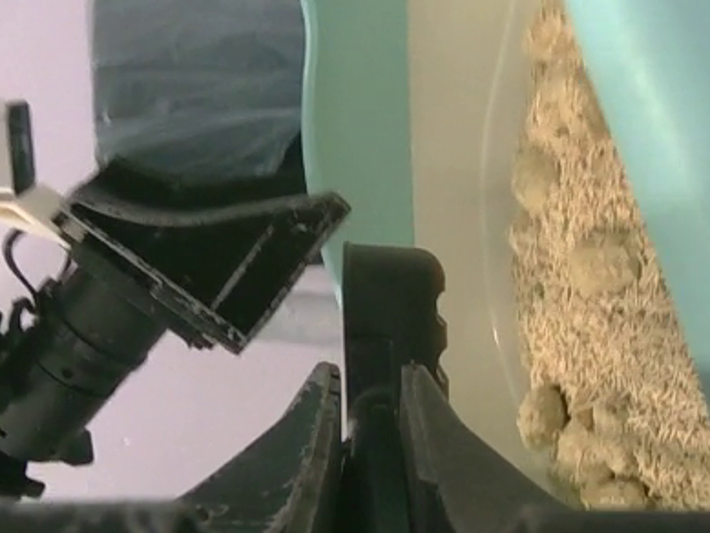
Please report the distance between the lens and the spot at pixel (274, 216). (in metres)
about 0.326 metres
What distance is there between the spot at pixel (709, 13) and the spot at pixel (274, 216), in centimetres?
about 23.3 centimetres
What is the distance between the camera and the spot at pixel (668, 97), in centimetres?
about 11.4 centimetres
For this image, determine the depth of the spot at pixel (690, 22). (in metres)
about 0.113 metres
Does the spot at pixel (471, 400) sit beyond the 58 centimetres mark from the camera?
no
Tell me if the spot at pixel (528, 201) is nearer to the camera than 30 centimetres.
no
